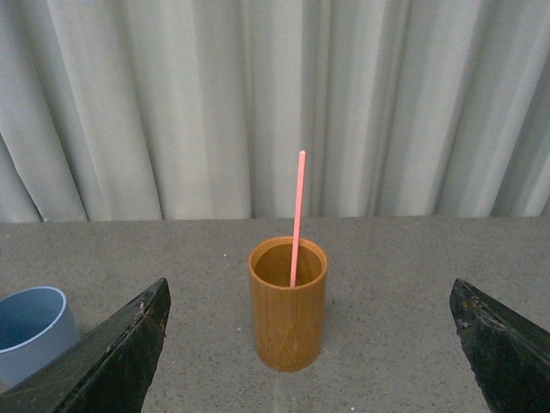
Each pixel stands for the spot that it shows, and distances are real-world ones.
Measure point (x=110, y=70) to point (x=367, y=35), straight line.
15 inches
Give me the depth of point (x=349, y=317).
17 inches
From where the camera is, is point (x=268, y=32) the more distant one compared to point (x=451, y=150)?
no
Of point (x=528, y=127) and point (x=78, y=49), which has the smaller depth?
point (x=78, y=49)
